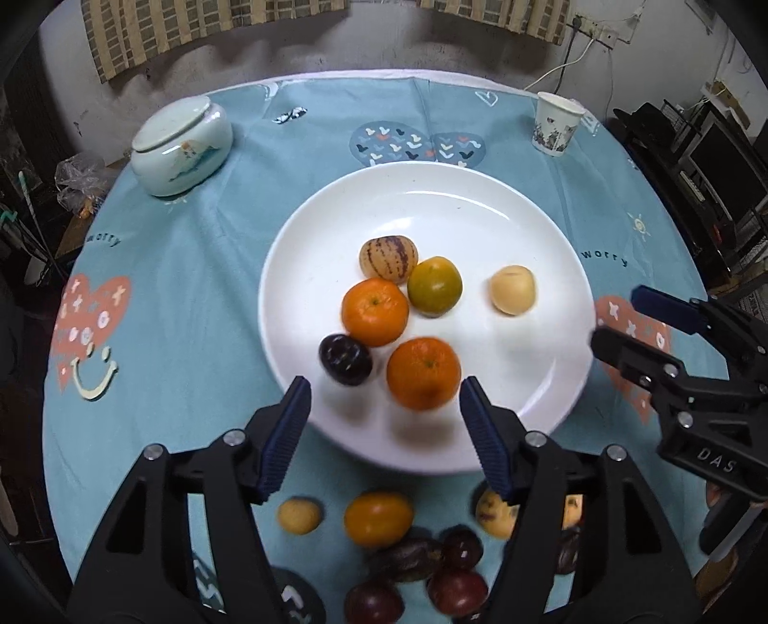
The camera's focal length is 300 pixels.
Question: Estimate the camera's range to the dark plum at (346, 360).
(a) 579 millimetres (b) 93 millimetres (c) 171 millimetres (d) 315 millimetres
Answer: c

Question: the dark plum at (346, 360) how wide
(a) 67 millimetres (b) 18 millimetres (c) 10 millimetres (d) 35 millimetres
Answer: d

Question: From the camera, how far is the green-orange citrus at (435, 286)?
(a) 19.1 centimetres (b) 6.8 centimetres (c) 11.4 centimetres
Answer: a

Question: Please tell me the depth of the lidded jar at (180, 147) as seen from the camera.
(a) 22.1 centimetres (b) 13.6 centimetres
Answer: a

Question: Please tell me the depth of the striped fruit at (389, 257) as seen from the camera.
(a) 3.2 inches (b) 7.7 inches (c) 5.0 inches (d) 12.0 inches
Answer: b

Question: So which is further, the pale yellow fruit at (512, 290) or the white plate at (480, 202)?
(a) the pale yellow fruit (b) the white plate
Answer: b

